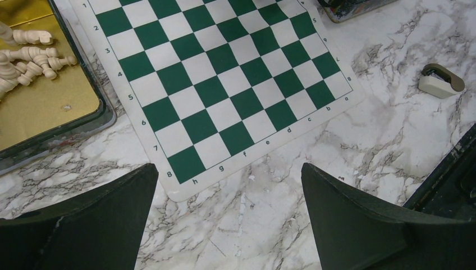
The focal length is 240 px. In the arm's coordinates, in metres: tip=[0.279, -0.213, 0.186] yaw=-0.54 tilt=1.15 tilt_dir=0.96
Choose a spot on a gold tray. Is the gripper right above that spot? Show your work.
Gold tray: at (51, 107)
Where the gripper would land: (210, 188)
Gap right in the image ≈ -0.197 m
Gap up in the image ≈ 0.093 m
Image right, in the arm's axes = (cos(yaw), sin(yaw)) = (cos(-0.54), sin(-0.54)) = (0.858, -0.514)
Image up, in the arm's axes = (-sin(yaw), cos(yaw)) = (0.514, 0.858)
Move = gap right · image right + gap up · image up = -0.197 · (0.858, -0.514) + 0.093 · (0.514, 0.858) = (-0.121, 0.181) m
Target = tip + move = (0.279, -0.213) + (-0.121, 0.181) = (0.158, -0.032) m
Length of the move = √((-0.121)² + 0.181²) = 0.218 m
Lined up (within 0.02 m)? 0.218 ≥ 0.02, so no
